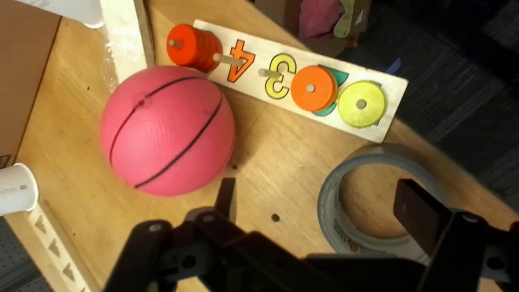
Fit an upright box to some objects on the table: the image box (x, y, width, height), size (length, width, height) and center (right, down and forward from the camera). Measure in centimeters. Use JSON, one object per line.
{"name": "pink ball", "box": [101, 66, 134, 131], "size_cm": [10.4, 8.0, 11.7], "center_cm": [-6.3, -1.5, 27.3]}

